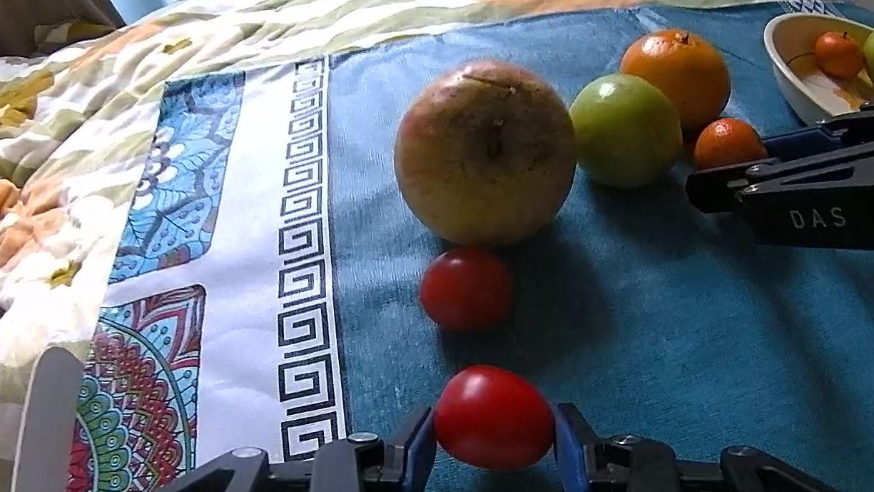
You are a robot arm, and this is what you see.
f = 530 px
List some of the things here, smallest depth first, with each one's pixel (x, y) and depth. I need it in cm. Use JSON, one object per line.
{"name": "large yellow-red apple", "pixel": [484, 156], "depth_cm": 18.6}
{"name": "orange fruit", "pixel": [726, 141], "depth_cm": 21.2}
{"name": "green fruit", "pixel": [628, 133], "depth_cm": 21.6}
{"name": "orange fruit", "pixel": [694, 76], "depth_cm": 24.3}
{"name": "orange fruit", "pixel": [838, 56], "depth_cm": 28.9}

